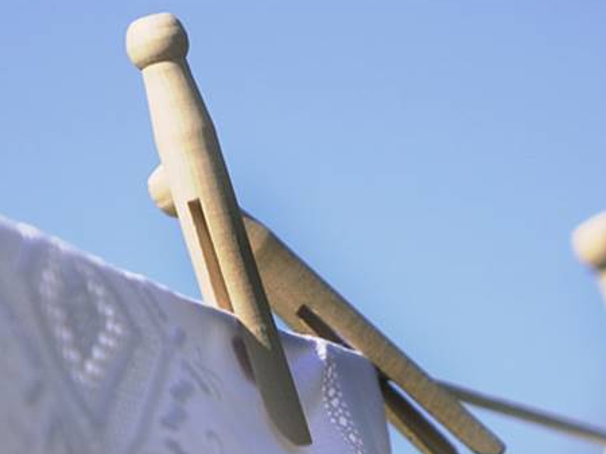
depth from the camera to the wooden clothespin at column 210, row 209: 63.0cm.
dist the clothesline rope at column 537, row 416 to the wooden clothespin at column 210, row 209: 11.5cm.
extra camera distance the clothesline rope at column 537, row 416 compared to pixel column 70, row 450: 12.9cm.
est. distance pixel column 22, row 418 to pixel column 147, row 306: 5.9cm.
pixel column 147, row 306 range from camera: 60.7cm.
